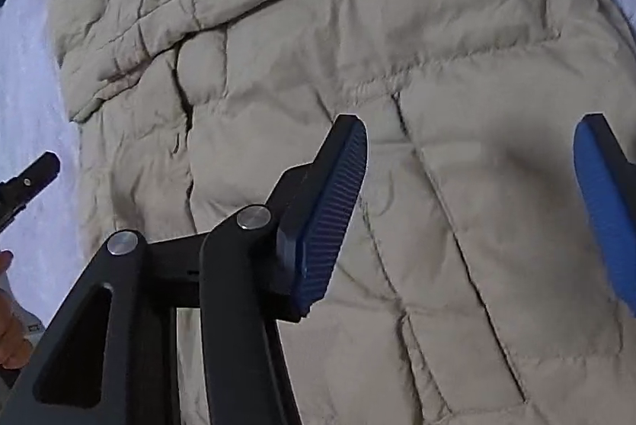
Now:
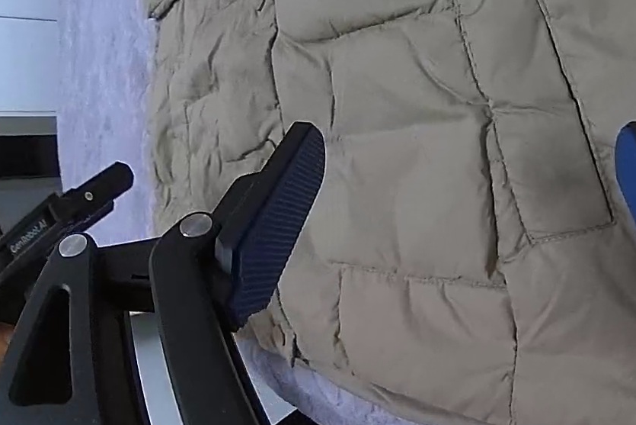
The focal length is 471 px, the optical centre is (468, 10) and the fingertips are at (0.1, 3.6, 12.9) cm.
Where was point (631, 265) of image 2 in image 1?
out of view
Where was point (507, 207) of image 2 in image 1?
[427, 384]
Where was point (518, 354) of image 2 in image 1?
out of view
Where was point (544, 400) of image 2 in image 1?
out of view
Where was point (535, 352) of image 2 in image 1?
out of view
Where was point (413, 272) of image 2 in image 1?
[348, 421]
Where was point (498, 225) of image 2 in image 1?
[420, 397]
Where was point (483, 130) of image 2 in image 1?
[398, 322]
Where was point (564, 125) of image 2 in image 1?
[474, 327]
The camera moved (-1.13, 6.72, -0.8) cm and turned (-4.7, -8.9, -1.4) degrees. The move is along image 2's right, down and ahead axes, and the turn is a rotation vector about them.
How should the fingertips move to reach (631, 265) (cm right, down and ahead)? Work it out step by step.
In image 1: out of view, so can't triangulate
Depth: about 14.2 cm
Right of the camera: about 5.8 cm
Down from the camera: about 9.0 cm
Offset = (right, down, depth) - fingertips = (5.8, 9.0, 14.2) - (0.1, 3.6, 12.9) = (5.7, 5.4, 1.3) cm
Between the fingers? no
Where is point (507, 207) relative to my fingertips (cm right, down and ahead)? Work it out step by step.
In image 1: (427, 384)
Lens distortion: too large to triangulate
Depth: about 17.1 cm
Right of the camera: about 1.5 cm
Down from the camera: about 7.6 cm
Offset = (right, down, depth) - fingertips = (1.5, 7.6, 17.1) - (0.1, 3.6, 12.9) = (1.4, 4.0, 4.2) cm
Between the fingers? no
